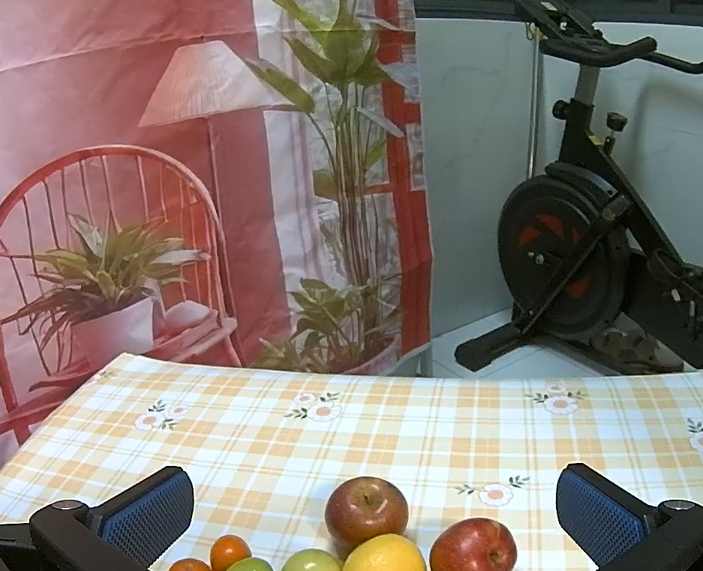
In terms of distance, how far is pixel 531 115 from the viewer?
1.710 metres

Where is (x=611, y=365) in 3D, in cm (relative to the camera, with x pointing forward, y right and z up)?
(148.9, 75.4, -22.0)

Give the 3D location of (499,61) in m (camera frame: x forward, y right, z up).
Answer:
(1.610, 0.450, 0.708)

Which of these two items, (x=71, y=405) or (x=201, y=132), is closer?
(x=71, y=405)

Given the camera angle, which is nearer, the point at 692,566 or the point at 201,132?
the point at 692,566

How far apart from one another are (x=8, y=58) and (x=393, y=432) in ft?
2.280

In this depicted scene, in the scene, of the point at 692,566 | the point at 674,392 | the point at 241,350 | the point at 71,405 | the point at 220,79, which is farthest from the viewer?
the point at 241,350

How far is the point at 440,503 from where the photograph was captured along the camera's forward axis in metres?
0.469

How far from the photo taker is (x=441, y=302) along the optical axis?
5.709ft

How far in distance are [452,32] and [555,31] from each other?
0.389 m

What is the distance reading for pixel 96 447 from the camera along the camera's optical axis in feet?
1.931

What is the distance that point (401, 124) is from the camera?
1125 millimetres

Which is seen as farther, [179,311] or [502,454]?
[179,311]

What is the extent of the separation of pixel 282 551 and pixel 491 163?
1.490 metres

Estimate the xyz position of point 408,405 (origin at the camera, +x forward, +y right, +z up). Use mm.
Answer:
(619, 64, -135)

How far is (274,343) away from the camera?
104.8cm

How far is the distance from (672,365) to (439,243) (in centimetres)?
79.2

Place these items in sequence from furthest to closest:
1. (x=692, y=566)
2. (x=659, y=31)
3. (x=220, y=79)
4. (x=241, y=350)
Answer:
(x=659, y=31) → (x=241, y=350) → (x=220, y=79) → (x=692, y=566)

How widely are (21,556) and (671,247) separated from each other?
4.463 ft

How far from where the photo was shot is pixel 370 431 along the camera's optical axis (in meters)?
0.581

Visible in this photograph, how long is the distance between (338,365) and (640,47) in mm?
898

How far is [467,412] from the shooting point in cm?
59.5

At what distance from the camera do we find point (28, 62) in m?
0.633
